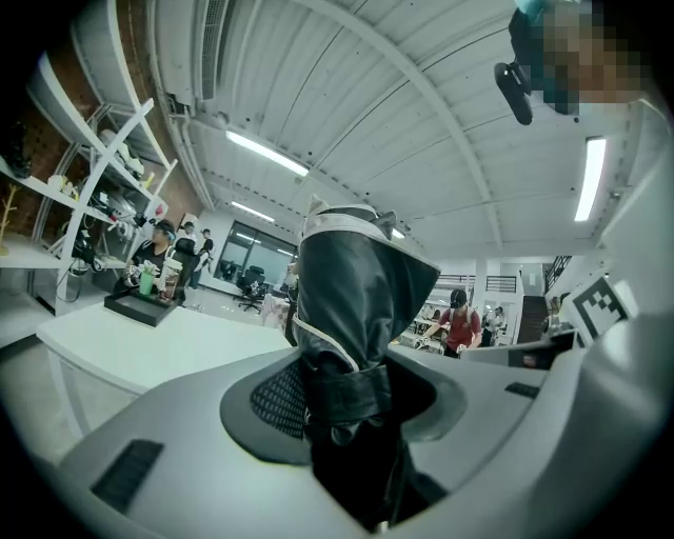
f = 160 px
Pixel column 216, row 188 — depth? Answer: Approximately 3386 mm.
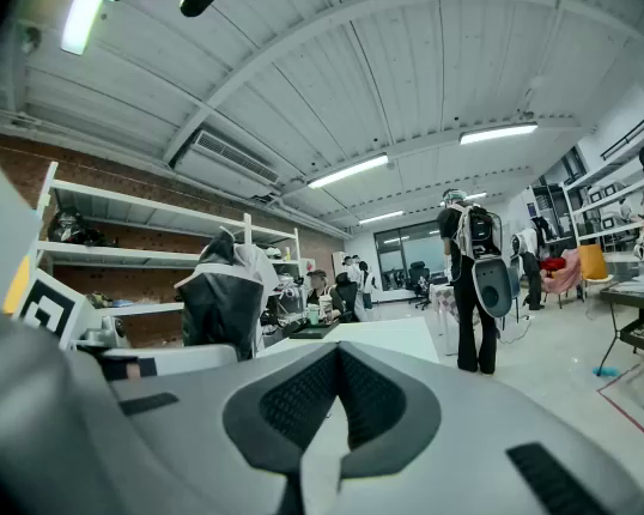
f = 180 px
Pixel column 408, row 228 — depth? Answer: Approximately 4564 mm.
